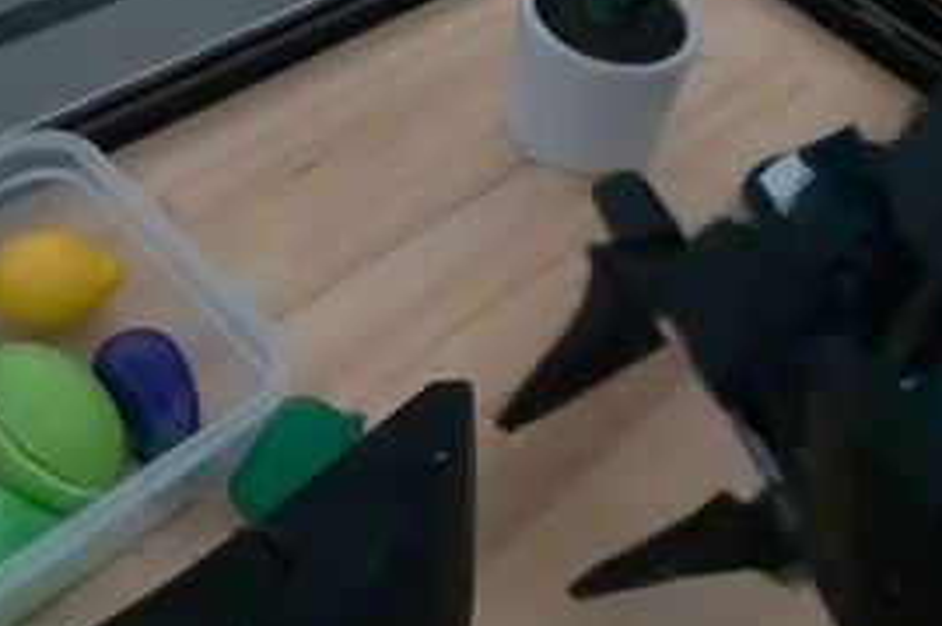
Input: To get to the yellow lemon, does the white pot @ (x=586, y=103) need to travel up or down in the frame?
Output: down
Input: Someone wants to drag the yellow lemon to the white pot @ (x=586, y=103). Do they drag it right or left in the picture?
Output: right
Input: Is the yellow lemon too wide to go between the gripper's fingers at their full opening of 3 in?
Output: no
